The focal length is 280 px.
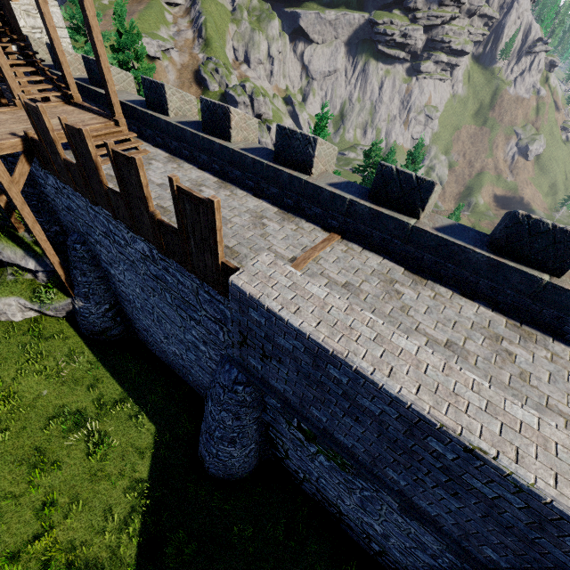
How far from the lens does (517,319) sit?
20.1 feet

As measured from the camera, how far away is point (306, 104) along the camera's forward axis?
72.0 meters

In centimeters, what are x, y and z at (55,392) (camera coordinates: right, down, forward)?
(-878, 411, 1091)

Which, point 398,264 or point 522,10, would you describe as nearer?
point 398,264

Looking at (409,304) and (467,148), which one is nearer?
(409,304)

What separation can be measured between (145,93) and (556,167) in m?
106

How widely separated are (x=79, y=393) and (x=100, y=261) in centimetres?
522

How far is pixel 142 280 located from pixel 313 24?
8429 cm

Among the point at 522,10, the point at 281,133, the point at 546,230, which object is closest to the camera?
the point at 546,230

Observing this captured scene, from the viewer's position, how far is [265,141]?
47938 mm

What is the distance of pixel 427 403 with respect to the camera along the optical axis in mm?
3477

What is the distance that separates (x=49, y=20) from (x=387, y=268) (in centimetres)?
1376

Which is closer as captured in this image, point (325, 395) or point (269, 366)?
point (325, 395)

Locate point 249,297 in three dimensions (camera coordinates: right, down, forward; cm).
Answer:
(-56, 19, 455)

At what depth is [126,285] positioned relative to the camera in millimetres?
10484

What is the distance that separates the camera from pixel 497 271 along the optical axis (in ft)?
19.3

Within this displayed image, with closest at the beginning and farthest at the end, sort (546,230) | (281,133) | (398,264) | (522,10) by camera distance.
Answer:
(546,230) < (398,264) < (281,133) < (522,10)

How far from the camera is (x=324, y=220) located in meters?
7.81

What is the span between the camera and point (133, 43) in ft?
70.0

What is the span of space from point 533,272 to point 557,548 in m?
4.37

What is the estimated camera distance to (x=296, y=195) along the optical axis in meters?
7.97

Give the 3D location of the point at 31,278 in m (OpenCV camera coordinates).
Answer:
(-11.10, -0.29, 12.48)

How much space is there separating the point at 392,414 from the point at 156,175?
9254mm
